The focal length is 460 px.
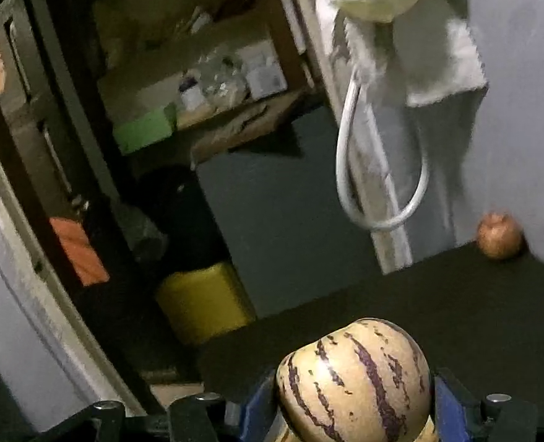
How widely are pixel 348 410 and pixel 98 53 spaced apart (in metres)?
2.160

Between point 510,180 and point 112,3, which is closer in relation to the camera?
point 510,180

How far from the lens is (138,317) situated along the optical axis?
1713mm

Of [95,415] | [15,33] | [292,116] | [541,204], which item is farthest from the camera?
[15,33]

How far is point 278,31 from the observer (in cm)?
192.0

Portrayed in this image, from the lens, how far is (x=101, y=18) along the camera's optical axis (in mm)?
1891

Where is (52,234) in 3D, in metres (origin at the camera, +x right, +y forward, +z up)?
(-0.509, 0.985, -0.021)

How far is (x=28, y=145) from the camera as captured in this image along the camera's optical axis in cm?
152.1

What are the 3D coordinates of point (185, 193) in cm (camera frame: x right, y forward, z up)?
(-34.6, 182.0, 11.2)

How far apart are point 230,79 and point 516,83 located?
171.1 centimetres

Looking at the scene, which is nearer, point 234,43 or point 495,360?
point 495,360

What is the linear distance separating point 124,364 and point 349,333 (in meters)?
1.095

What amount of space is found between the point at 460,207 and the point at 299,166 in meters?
0.547

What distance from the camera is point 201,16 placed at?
76.63 inches

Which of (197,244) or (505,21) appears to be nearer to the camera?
(505,21)

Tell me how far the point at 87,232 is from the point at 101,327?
2.120ft

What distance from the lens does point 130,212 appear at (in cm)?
179.3

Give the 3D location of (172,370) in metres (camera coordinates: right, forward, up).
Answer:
(-0.423, 1.798, -0.595)

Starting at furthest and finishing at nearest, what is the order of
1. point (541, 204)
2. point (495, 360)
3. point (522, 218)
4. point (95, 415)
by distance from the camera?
point (522, 218) → point (541, 204) → point (495, 360) → point (95, 415)

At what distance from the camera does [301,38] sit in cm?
188.7

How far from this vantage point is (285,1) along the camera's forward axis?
6.075 ft

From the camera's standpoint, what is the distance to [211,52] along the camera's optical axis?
202.1cm

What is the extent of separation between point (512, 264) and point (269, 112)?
2.895 feet
